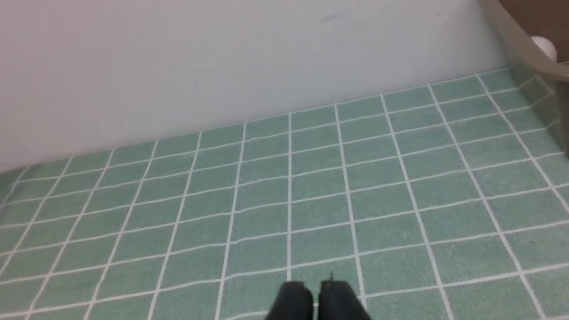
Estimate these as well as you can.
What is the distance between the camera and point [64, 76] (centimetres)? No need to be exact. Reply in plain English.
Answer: Point [64, 76] lies at roughly 58 centimetres from the camera.
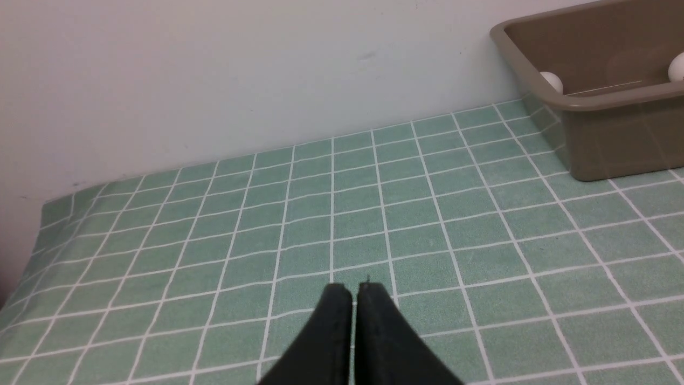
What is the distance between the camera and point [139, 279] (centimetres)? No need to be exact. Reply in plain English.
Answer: Point [139, 279] lies at roughly 43 centimetres from the camera.
